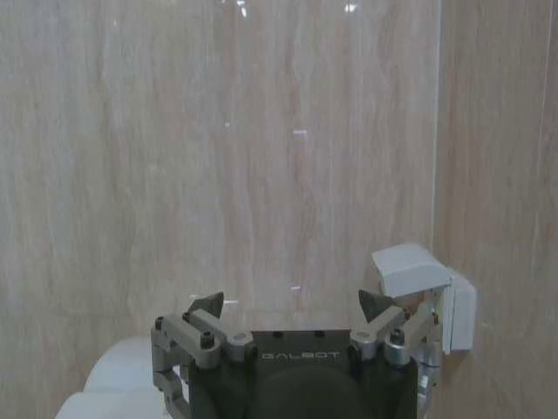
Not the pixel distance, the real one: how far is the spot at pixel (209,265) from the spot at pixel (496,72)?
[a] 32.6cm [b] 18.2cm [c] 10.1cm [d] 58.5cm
d

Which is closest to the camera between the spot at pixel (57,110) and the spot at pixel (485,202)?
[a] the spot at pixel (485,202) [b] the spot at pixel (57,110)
a

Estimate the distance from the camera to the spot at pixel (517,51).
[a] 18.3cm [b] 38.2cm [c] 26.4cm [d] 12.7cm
b

